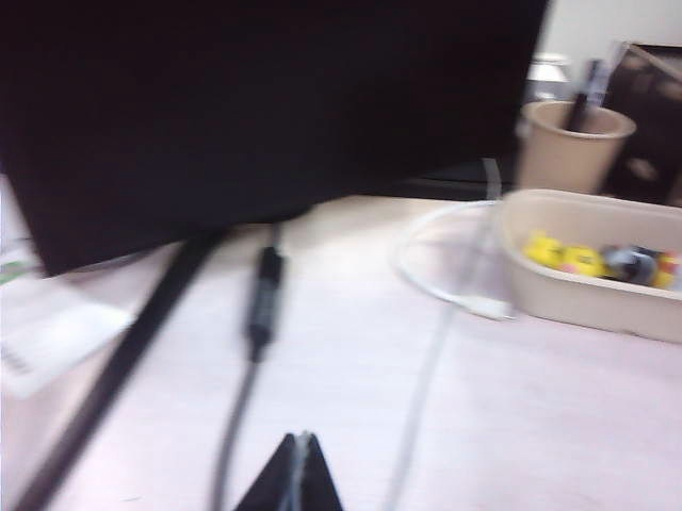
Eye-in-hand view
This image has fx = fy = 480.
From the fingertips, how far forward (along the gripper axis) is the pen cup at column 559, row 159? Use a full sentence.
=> The approach depth from the fingertips to the pen cup at column 559, row 159 is about 28.9 cm.
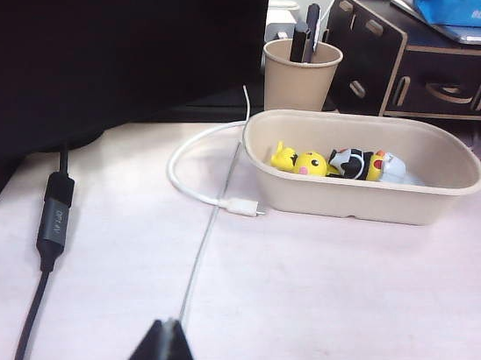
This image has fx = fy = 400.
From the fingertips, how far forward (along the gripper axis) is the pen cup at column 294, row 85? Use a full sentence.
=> The approach depth from the fingertips to the pen cup at column 294, row 85 is about 30.6 cm.
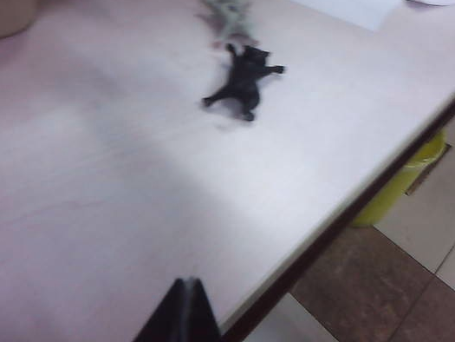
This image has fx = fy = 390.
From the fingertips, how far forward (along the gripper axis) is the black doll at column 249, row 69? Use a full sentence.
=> The approach depth from the fingertips to the black doll at column 249, row 69 is about 17.6 cm.
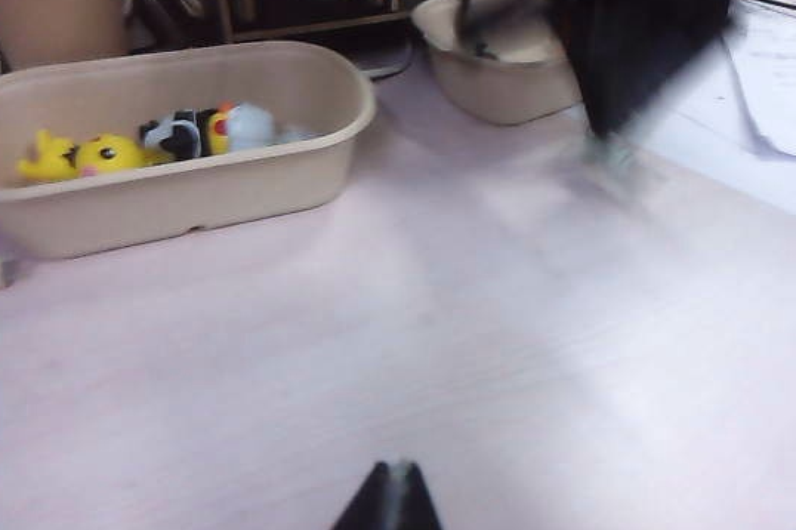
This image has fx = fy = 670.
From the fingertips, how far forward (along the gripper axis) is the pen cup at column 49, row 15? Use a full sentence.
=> The approach depth from the fingertips to the pen cup at column 49, row 15 is about 26.9 cm.
